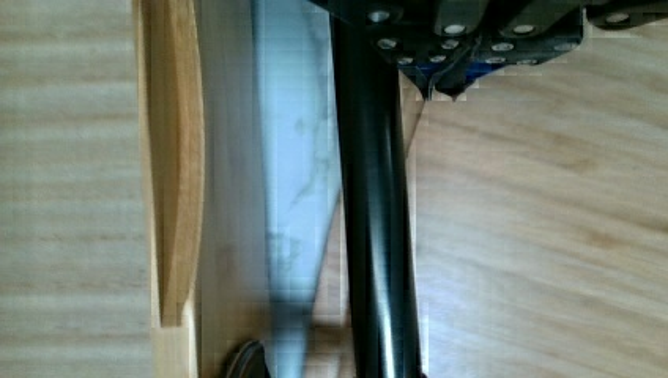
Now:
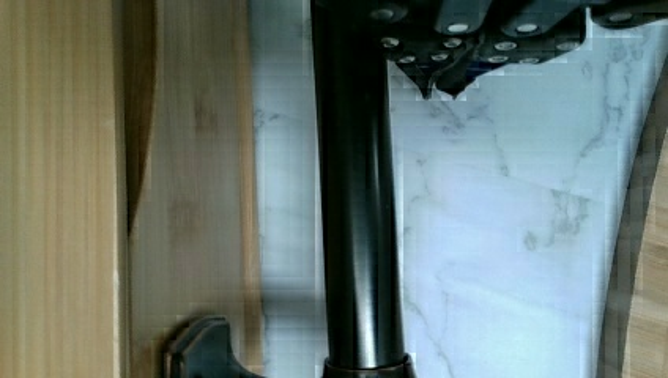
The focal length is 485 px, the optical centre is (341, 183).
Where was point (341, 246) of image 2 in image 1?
moved
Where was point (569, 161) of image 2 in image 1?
[282, 207]
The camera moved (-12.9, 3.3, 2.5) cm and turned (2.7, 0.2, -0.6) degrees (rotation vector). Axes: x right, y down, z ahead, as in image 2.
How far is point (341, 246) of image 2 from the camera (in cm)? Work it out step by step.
In image 1: it moved, so can't triangulate
Estimated depth ≈ 12.5 cm
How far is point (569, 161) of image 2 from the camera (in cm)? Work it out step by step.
In image 1: (282, 207)
Lens distortion: small
Corrected for the turn = (282, 207) rotated by (-2.7, -0.2, 0.6) degrees = (280, 229)
Shift in x = 280 − 569 = -289 px
Pixels from centre = 280 − 341 = -61 px
Depth = (focal length × move right − pixels from centre × move ahead) ÷ shift = (485 × (-12.9) − (-61) × 2.5) ÷ (-289) = (-6256.5 − (-152.5)) ÷ (-289) = -6104 ÷ (-289) = 21.1 cm
